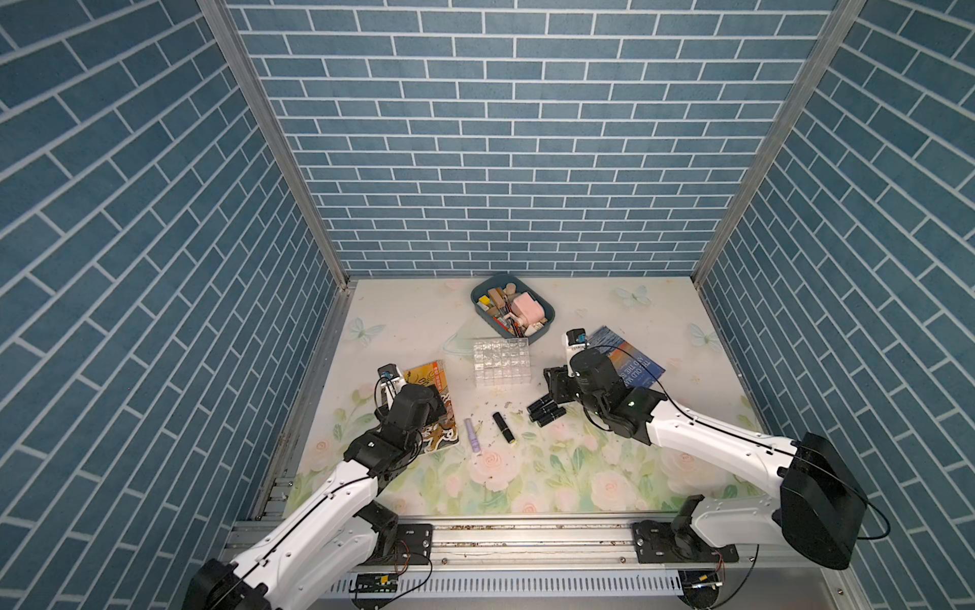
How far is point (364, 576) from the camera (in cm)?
73.1
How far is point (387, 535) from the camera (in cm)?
65.7
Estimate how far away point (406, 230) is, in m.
1.13
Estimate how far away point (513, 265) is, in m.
1.23
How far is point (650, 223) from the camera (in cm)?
110.8
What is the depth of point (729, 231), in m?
1.11
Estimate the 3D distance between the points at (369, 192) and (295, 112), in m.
0.24
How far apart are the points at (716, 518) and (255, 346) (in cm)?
96.7
